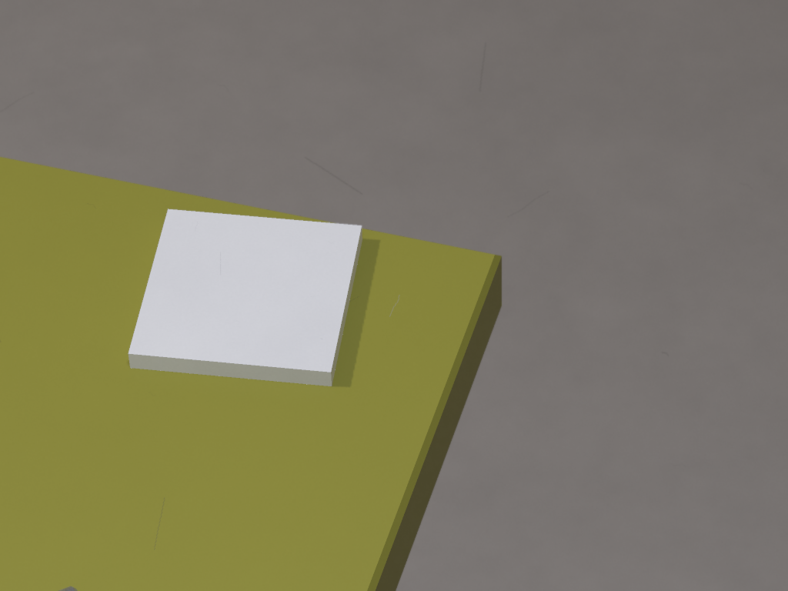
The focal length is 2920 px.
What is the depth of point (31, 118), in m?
2.004
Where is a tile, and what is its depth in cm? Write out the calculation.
Pixel: (247, 298)
Edges: (146, 287), (347, 306)
Apparent size = √((347 - 146)² + (306 - 287)²) = 202 px
Physical size ≈ 7.0 cm
Distance from the camera = focal length × physical size / apparent size = 2920 × 7.0 / 202 = 101.2 cm
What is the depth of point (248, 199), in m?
1.946
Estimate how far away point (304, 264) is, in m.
1.012
